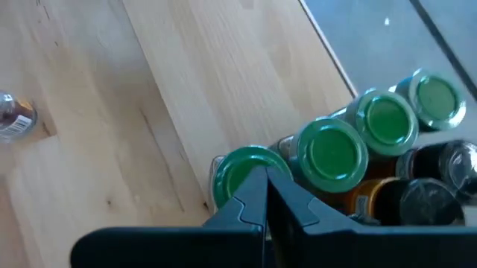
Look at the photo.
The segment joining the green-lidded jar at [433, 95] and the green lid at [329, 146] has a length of 9 cm.
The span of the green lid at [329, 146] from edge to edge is 4 cm.
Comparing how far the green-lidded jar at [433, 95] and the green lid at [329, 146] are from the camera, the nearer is the green lid.
